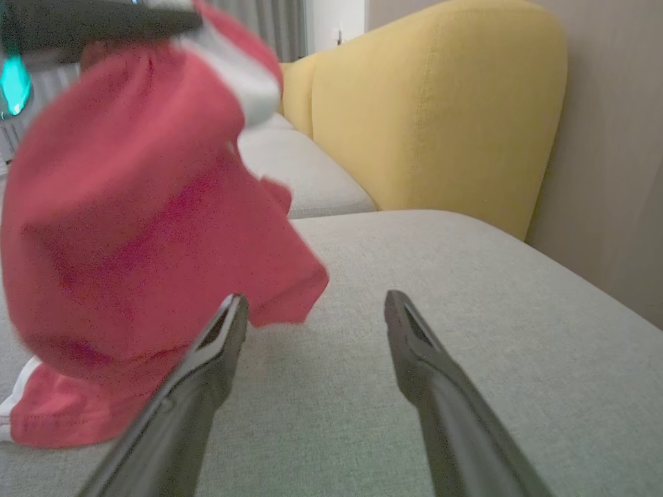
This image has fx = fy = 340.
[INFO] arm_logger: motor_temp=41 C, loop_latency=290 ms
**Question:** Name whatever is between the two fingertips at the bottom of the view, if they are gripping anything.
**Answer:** Nothing; the fingers are open.

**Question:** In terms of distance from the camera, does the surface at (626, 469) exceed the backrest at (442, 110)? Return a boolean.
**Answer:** false

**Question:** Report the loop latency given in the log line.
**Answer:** 290 ms

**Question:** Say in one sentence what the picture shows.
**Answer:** The picture shows a red cloth with white trim over a grey and yellow sofa, seen from behind a pair of dark gripper fingers.

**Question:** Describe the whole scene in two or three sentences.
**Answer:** A red piece of fabric with white trim is bunched up on the left, partly lifted above a light grey upholstered seat. Behind it is a yellow padded backrest beside a plain wall, with grey curtains in the far background. Two dark gripper fingers extend into view from the bottom of the picture.

